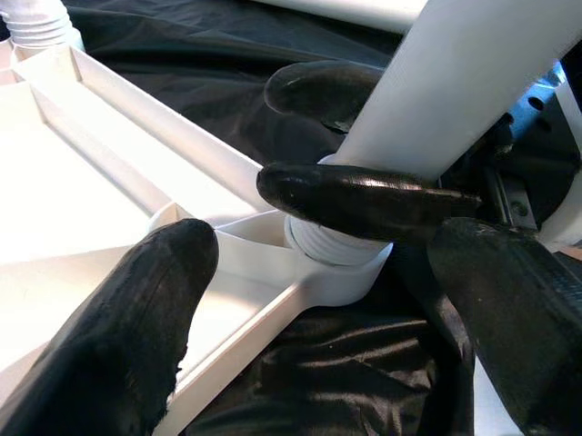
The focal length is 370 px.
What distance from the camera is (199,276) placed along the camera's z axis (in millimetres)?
85

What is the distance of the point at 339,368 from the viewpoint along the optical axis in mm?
175

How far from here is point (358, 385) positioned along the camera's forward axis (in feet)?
0.559

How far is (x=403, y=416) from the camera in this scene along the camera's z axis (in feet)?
0.539

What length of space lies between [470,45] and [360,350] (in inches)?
5.57

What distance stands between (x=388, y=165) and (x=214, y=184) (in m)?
0.138

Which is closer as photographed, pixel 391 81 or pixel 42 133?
pixel 391 81

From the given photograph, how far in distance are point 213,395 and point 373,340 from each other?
8.0 cm

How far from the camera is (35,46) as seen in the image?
27.7 cm

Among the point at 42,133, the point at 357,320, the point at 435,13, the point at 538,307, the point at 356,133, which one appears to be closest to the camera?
the point at 538,307

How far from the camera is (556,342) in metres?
0.059

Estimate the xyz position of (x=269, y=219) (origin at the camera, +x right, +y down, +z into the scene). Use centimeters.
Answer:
(-1.3, 0.1, 18.3)

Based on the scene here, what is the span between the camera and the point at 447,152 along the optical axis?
110mm

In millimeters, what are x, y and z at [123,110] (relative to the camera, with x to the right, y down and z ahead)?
(-130, -80, 276)

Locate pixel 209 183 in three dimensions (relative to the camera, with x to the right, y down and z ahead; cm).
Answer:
(-5.5, -2.1, 23.2)

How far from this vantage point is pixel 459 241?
0.285 ft

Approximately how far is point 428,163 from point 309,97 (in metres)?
0.063

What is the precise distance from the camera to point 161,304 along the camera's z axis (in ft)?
0.224

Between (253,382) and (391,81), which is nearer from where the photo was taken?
(391,81)

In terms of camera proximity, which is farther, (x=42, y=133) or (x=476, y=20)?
(x=42, y=133)

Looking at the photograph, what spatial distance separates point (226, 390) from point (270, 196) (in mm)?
98

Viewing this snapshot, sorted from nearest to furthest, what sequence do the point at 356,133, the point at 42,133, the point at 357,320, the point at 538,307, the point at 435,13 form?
the point at 538,307, the point at 435,13, the point at 356,133, the point at 357,320, the point at 42,133

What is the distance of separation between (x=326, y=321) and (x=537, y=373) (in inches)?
5.15
